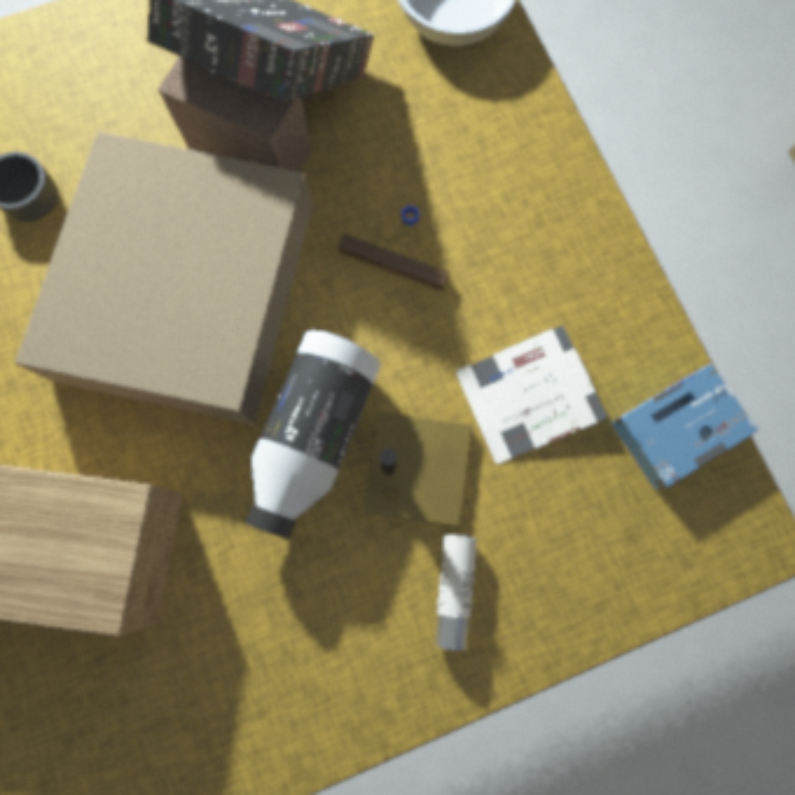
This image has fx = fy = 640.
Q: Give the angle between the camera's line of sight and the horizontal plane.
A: 77°
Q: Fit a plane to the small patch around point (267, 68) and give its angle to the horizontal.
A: 49°
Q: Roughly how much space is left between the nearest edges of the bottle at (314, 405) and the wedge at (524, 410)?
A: 2.3 in
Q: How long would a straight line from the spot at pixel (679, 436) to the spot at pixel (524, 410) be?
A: 4.1 in
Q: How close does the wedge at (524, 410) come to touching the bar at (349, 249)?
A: 2.3 in
